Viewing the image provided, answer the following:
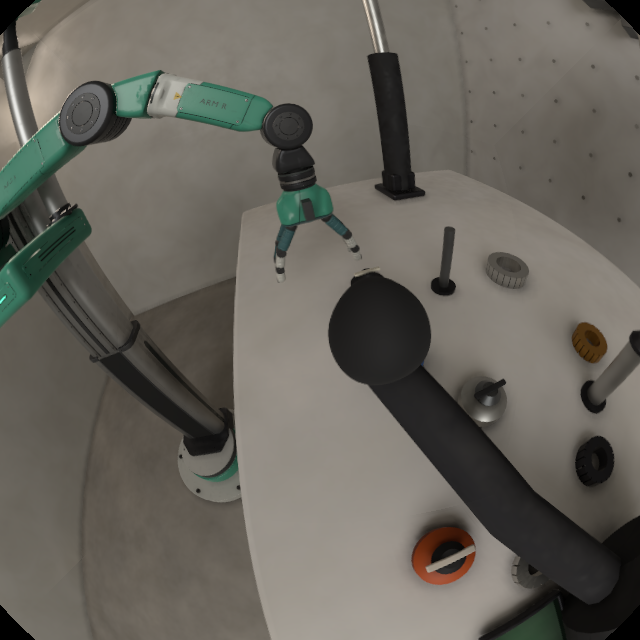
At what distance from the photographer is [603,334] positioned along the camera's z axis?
29.1cm

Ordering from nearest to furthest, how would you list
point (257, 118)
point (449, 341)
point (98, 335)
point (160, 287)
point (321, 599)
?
1. point (321, 599)
2. point (257, 118)
3. point (449, 341)
4. point (98, 335)
5. point (160, 287)

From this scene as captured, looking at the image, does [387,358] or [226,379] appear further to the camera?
[226,379]

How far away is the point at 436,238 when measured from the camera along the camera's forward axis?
0.606 m

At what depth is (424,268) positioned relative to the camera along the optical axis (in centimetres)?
52.6

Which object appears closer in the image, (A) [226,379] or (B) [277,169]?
(B) [277,169]

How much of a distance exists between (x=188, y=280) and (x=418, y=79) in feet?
8.550

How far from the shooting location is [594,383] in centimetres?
22.4

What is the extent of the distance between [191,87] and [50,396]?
6.227ft

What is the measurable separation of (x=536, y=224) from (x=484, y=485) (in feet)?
2.822

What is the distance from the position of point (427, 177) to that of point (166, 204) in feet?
5.885

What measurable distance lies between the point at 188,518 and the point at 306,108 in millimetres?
2525

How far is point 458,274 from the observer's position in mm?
492

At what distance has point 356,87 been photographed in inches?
52.01

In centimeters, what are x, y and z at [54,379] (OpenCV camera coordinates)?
(-175.8, 39.4, 102.4)

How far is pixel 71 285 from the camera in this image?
0.421 metres

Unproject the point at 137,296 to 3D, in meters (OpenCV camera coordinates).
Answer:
(-1.738, -0.224, 2.028)

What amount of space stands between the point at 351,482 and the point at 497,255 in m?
0.536

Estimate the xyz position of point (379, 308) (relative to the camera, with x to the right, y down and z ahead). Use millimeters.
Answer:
(44, -9, 188)

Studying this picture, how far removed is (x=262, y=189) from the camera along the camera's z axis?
1.743 meters

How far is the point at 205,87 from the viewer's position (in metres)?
0.215

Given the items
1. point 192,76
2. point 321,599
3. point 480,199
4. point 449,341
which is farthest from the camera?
point 192,76
